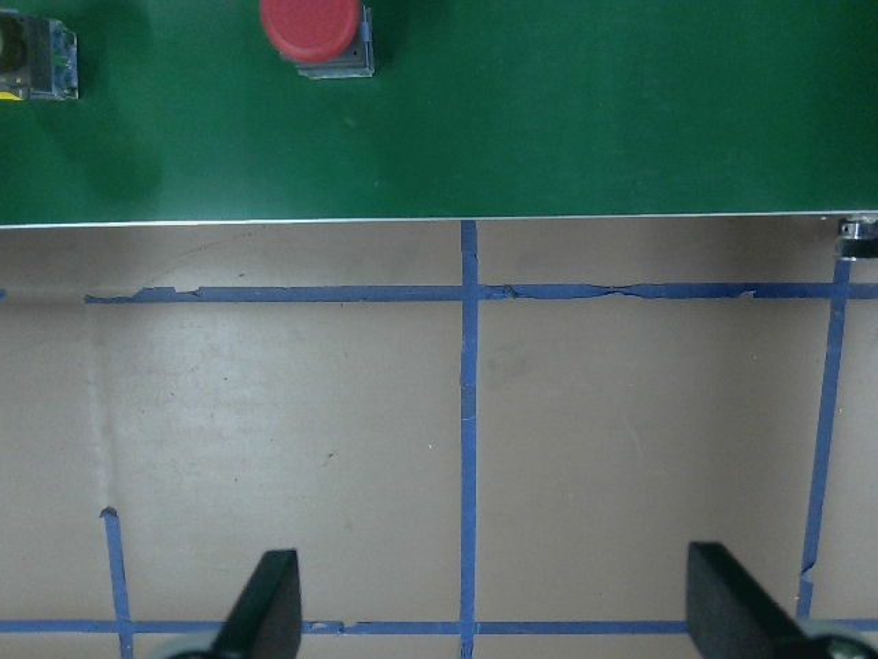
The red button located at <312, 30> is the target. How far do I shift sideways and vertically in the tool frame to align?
Move the gripper 67 mm to the left and 171 mm up.
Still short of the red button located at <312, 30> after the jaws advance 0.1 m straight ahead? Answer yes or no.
yes
